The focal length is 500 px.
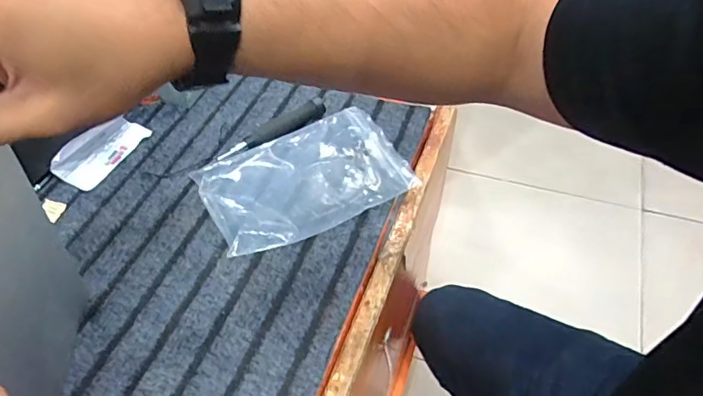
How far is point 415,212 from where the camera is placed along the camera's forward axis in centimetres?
47.8

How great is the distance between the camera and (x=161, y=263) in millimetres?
436

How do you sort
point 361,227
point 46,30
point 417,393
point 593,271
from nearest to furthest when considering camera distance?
1. point 46,30
2. point 361,227
3. point 417,393
4. point 593,271

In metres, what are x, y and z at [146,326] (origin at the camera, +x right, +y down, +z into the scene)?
(-0.167, 0.104, 0.395)

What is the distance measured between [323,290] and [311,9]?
0.771ft

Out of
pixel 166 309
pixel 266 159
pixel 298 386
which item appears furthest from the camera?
pixel 266 159

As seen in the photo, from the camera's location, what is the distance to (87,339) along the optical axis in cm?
38.7

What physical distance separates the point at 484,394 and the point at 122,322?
1.563ft

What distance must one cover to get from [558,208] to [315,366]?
126.2cm

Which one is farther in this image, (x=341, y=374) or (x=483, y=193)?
(x=483, y=193)

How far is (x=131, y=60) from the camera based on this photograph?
0.209 metres

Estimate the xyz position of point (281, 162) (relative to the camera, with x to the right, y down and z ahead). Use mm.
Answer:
(-72, -36, 505)

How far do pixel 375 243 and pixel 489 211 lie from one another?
110.1 cm

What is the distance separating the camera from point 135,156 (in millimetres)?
522

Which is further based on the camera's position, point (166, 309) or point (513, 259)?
point (513, 259)

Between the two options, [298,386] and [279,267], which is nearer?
[298,386]

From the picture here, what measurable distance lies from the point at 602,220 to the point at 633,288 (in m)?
0.187

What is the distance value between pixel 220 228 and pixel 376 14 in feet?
0.835

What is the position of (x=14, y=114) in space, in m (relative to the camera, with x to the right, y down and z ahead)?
(-0.142, -0.035, 0.197)

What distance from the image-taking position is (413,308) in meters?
0.857

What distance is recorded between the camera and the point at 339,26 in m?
0.270

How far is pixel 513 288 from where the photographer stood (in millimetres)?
1413

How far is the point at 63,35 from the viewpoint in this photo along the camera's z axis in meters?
0.187
